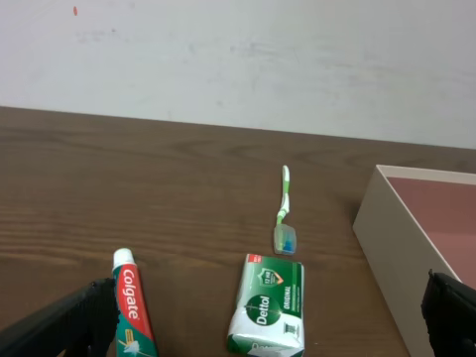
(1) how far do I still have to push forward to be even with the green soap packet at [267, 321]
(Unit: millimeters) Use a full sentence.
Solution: The gripper's remaining advance to be level with the green soap packet at [267, 321] is 100 mm.
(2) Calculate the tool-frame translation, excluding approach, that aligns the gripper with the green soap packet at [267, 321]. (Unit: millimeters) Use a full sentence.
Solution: The in-plane displacement from the gripper axis to the green soap packet at [267, 321] amounts to 2 mm to the right and 132 mm down.
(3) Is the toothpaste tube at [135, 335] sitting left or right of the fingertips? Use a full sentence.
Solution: In this image, the toothpaste tube at [135, 335] sits on the gripper's left.
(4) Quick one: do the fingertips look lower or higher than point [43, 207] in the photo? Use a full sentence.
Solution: In the photo, the fingertips appear lower than point [43, 207].
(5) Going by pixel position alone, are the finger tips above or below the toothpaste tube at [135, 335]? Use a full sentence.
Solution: The finger tips appear above the toothpaste tube at [135, 335] in the camera image.
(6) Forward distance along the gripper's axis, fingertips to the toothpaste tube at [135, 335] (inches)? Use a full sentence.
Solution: In the gripper's forward direction, the gap from the tips to the toothpaste tube at [135, 335] measures 3.4 in.
